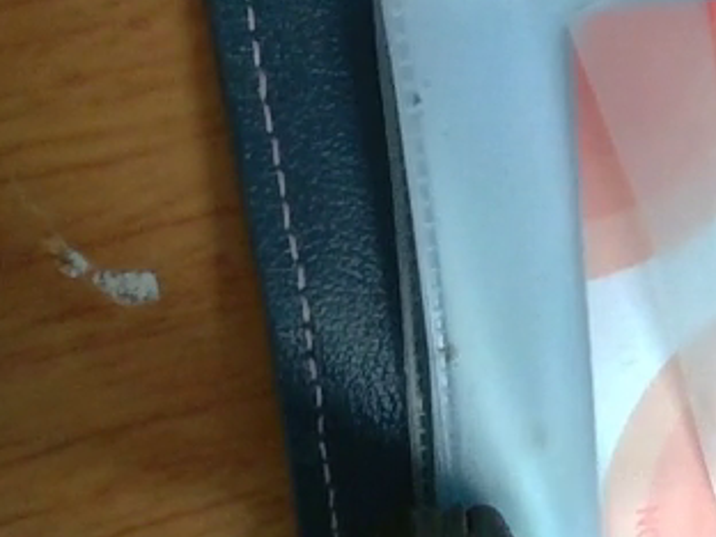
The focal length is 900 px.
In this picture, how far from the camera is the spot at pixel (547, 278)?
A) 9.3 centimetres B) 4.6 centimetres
A)
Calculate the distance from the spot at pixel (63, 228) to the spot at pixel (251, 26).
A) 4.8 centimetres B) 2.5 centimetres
B)
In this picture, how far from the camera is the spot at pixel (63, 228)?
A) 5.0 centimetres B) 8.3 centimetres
B)
